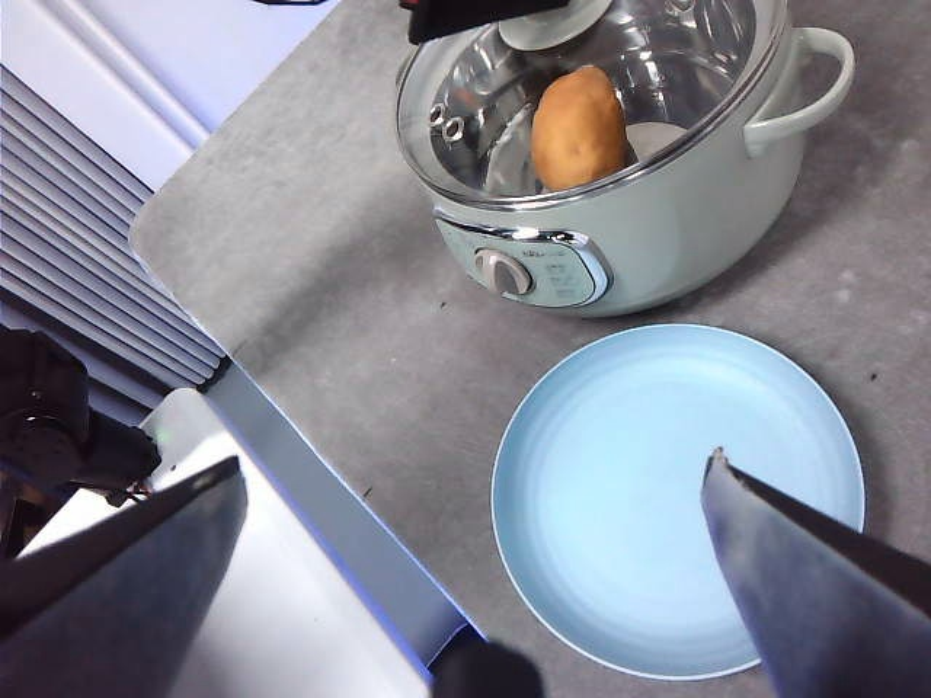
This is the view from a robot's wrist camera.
<question>Determine where the potato lies with respect to the gripper's fingertips, reporting x, y, z in m with camera axes x right, y down, z forward.</question>
<answer>[0.062, -0.159, 0.276]</answer>
<question>Determine the 3D coordinates of the lid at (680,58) in the camera frame, defined as x right, y down, z forward, and express them in m.</question>
<answer>[0.141, -0.201, 0.460]</answer>
